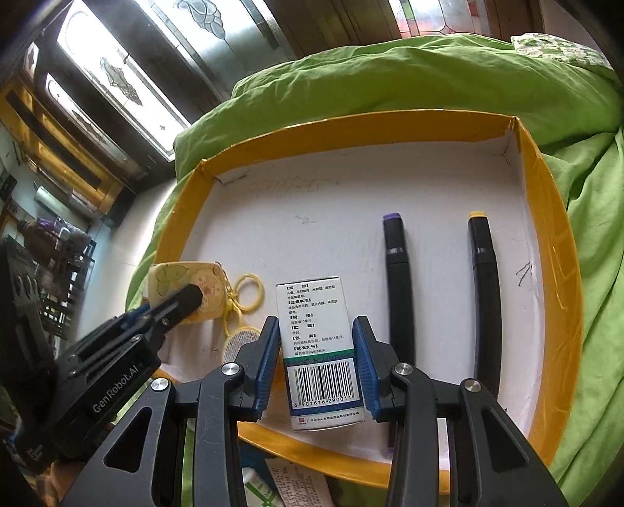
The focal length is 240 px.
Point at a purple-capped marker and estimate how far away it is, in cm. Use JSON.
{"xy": [396, 281], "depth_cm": 13.2}
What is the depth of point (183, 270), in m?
0.147
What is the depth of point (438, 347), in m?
0.117
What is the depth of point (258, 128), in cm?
26.2
